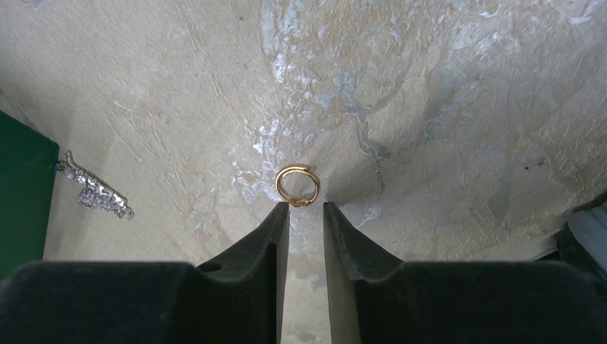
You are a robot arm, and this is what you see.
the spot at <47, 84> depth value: 0.153 metres
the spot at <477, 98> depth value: 0.116 metres
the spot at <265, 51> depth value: 0.123 metres
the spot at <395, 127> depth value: 0.128 metres
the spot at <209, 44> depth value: 0.127 metres
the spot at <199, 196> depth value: 0.170 metres
